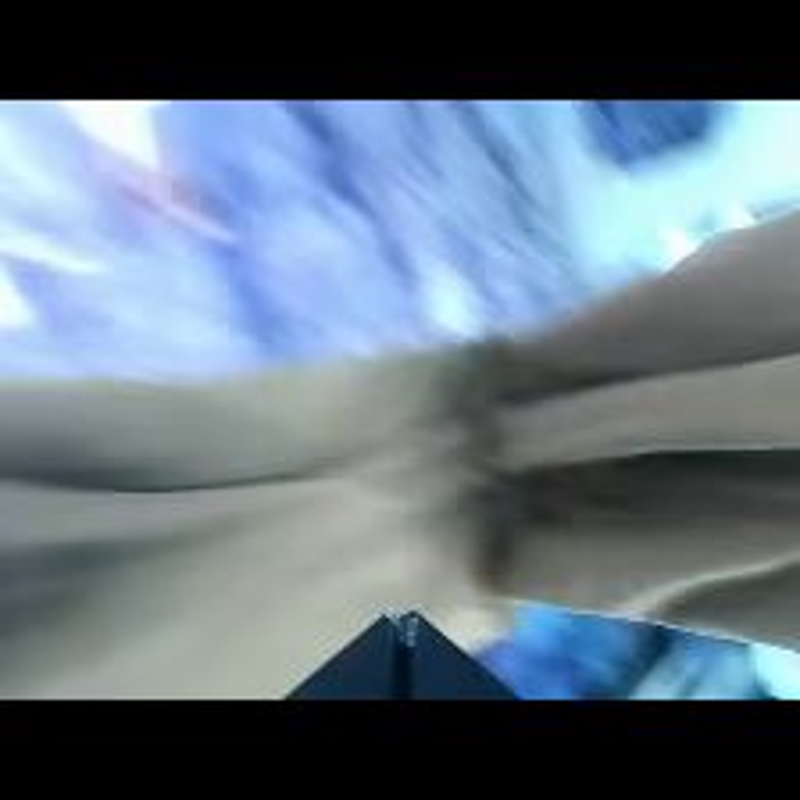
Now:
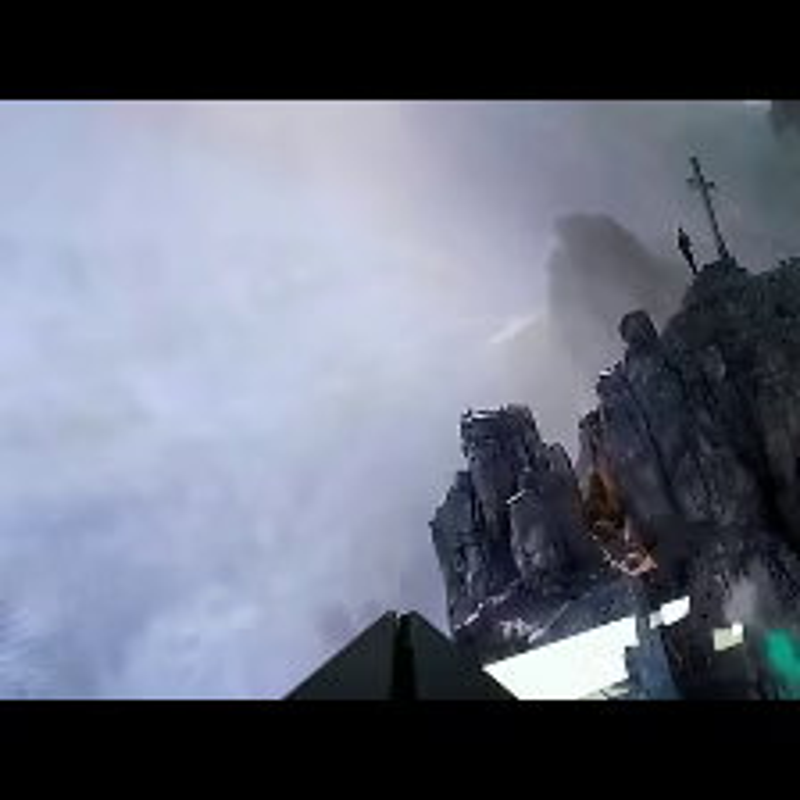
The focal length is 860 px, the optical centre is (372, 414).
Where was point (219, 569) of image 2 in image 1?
out of view
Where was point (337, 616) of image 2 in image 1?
out of view
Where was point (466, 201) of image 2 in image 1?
out of view
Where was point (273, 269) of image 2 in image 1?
out of view
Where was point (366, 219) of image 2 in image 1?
out of view
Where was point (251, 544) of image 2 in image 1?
out of view
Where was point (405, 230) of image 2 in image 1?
out of view
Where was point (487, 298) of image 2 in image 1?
[82, 191]
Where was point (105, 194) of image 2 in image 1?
out of view
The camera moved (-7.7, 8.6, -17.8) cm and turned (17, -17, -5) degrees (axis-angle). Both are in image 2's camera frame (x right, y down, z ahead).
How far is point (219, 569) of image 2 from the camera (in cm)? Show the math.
Match in image 1: out of view, so can't triangulate
Depth ≈ 41.9 cm
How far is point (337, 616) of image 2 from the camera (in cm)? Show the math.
Match in image 1: out of view, so can't triangulate
Depth ≈ 44.1 cm
